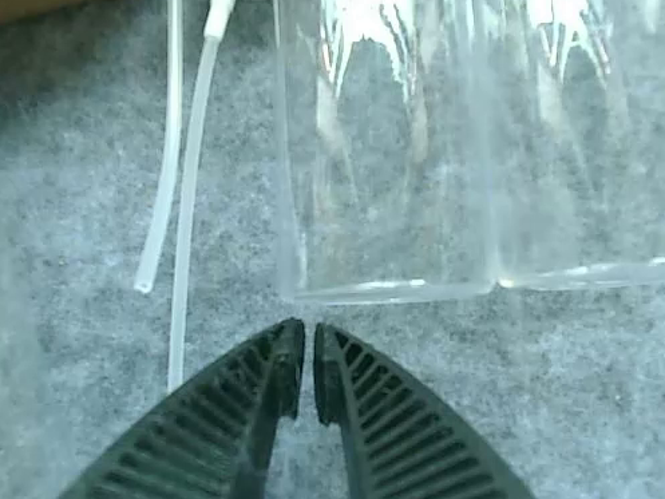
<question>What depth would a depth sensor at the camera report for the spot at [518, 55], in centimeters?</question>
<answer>Around 14.2 cm.</answer>
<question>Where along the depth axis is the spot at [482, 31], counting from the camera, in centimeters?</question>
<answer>Around 14.3 cm.</answer>
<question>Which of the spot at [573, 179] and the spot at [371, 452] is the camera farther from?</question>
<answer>The spot at [573, 179].</answer>
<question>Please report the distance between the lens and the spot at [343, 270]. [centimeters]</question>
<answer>Around 13.9 cm.</answer>
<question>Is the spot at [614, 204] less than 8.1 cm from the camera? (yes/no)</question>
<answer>No.</answer>
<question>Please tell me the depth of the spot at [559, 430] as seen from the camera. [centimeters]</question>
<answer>Around 13.3 cm.</answer>
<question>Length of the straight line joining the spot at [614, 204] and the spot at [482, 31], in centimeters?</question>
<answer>Around 5.2 cm.</answer>
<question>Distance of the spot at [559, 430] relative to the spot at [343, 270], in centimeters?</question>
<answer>Around 5.9 cm.</answer>
